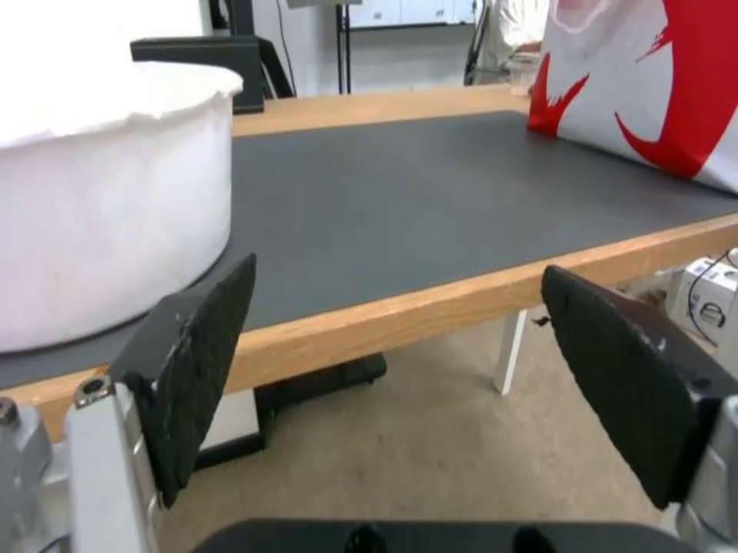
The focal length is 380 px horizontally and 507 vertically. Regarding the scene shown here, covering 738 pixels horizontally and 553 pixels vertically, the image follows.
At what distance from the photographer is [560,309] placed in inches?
4.49

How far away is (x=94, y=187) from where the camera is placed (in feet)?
0.59

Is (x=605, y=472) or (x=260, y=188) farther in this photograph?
(x=605, y=472)

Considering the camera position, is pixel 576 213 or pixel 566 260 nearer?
pixel 566 260

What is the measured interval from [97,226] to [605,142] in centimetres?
52.0

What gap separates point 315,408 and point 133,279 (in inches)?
42.23

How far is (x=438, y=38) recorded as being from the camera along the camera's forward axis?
3.10 meters

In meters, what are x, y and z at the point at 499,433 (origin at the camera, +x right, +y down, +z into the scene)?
(0.409, 0.359, 1.156)

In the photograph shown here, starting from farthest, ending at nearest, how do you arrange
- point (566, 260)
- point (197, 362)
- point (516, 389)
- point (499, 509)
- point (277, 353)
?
1. point (516, 389)
2. point (499, 509)
3. point (566, 260)
4. point (277, 353)
5. point (197, 362)

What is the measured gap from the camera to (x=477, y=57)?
2.36 m

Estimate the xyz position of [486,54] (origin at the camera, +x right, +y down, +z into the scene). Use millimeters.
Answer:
(721, -1027, 2259)

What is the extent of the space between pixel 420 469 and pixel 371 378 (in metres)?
0.30

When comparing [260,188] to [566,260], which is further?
[260,188]

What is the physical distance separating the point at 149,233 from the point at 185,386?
15.2 cm

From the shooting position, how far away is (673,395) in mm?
77

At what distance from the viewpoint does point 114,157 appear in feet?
0.60

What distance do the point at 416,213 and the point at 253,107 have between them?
0.45 m

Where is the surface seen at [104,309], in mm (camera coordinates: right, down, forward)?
(-148, 13, 209)

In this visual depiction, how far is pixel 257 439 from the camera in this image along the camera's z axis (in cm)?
111.6

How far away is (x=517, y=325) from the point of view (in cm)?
119.8

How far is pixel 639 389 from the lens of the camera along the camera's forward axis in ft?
0.28

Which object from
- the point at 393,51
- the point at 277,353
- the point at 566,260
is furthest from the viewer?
the point at 393,51

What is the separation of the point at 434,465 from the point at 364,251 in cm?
91.1
